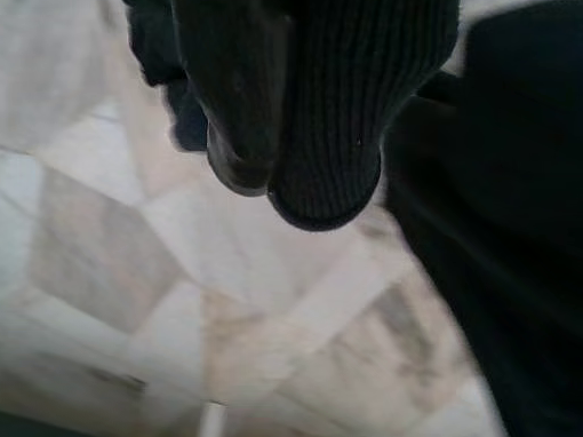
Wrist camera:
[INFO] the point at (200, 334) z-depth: 895 millimetres
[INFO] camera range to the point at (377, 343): 903 millimetres
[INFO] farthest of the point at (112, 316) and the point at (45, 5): the point at (112, 316)
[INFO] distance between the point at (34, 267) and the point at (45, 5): 461 millimetres
